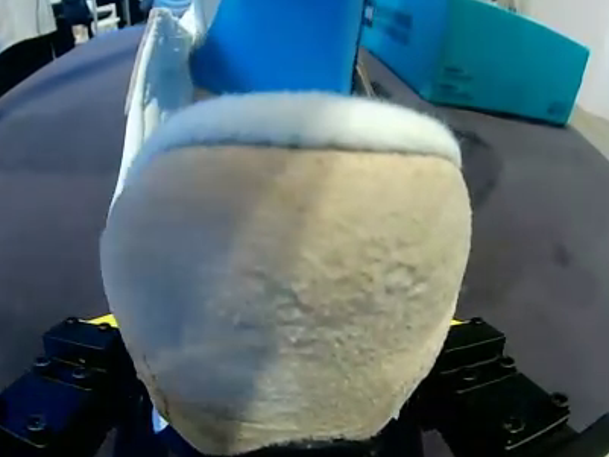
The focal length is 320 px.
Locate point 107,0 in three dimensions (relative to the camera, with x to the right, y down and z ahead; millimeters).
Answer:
(-2674, -3053, 2905)

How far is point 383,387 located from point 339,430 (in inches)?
0.52

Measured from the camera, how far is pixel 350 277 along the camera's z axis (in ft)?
0.165

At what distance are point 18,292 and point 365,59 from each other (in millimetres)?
513

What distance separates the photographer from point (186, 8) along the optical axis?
8.091ft

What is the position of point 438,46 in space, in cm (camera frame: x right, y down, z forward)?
(15.6, -19.8, 29.4)

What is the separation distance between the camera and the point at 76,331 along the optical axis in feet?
0.216

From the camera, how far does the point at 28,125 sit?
24.6 cm

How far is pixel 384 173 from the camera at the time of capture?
0.163 ft

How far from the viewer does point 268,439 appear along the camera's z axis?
5.5cm

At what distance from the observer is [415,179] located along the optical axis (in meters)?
0.051

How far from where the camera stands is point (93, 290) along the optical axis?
0.134 m

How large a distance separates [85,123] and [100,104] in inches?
1.93

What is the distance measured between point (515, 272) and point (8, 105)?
23.86 inches

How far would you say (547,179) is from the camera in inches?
9.87

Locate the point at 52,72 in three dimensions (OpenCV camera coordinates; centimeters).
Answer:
(-44.6, -26.5, 38.4)

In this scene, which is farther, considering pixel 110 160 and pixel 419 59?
pixel 419 59

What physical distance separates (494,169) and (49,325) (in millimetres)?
340

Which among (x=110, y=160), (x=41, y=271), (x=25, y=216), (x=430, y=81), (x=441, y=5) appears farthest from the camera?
(x=430, y=81)

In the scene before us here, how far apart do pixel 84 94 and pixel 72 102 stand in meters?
0.022

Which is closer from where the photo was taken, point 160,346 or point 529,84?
point 160,346

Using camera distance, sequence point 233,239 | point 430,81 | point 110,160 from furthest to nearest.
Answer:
1. point 430,81
2. point 110,160
3. point 233,239
